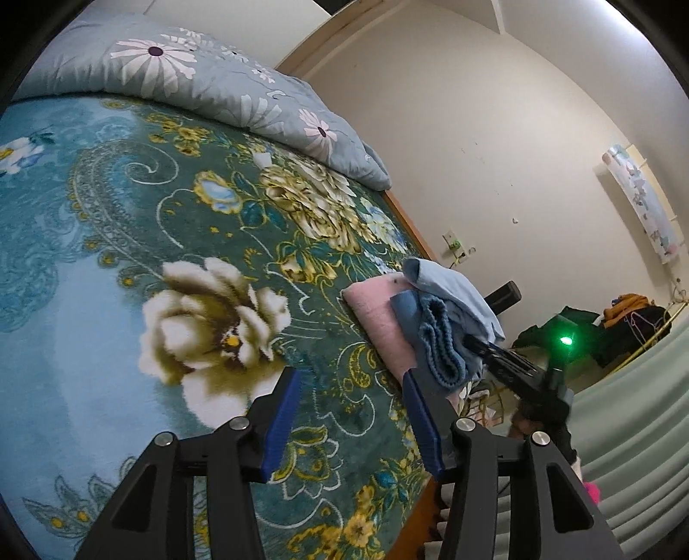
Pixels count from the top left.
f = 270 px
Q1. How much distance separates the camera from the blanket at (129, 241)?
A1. 17.3 centimetres

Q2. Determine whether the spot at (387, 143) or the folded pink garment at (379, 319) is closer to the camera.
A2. the folded pink garment at (379, 319)

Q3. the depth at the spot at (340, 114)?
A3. 219.2 centimetres

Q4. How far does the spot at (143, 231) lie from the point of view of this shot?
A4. 18.8 centimetres

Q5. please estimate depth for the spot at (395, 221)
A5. 83.8 centimetres

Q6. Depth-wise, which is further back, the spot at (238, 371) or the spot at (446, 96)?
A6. the spot at (446, 96)

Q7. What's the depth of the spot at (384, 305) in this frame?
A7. 35.0 centimetres

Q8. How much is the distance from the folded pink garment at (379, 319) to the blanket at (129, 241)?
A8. 30.3 centimetres

